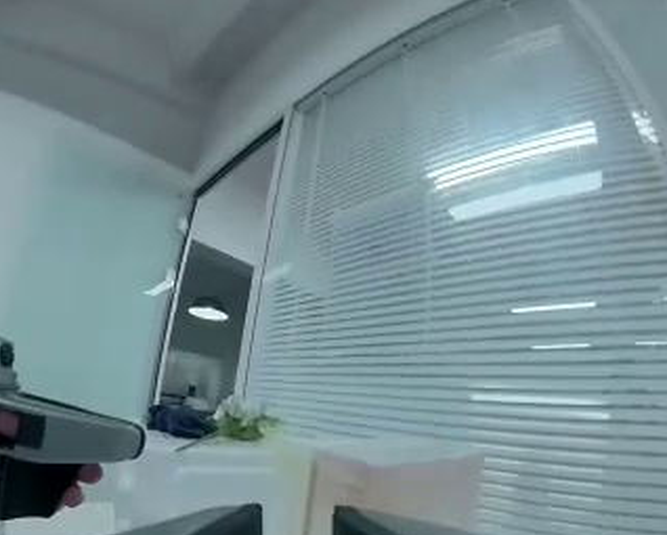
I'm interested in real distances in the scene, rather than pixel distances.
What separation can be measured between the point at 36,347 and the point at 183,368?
0.899 m

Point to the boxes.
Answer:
(395, 481)

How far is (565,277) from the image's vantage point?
1.649 ft

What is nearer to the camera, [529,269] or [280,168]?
[529,269]

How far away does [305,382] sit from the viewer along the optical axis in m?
0.784

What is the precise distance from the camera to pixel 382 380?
0.647 m

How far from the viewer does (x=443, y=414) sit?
0.530 m

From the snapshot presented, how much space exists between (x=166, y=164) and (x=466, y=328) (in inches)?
86.41

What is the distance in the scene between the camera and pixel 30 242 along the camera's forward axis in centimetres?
125.2

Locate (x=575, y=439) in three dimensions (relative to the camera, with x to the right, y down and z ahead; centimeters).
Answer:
(38.1, 23.4, 37.7)

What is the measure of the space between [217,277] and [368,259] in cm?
164.3

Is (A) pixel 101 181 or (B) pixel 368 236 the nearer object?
(B) pixel 368 236

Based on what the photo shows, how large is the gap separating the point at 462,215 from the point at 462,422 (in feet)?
1.433

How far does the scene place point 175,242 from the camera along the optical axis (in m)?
1.915

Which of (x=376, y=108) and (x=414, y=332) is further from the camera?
(x=376, y=108)

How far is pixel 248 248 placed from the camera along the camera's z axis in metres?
2.415

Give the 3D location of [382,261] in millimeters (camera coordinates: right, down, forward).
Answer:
(121, -17, 793)

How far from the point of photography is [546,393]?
44.0 cm
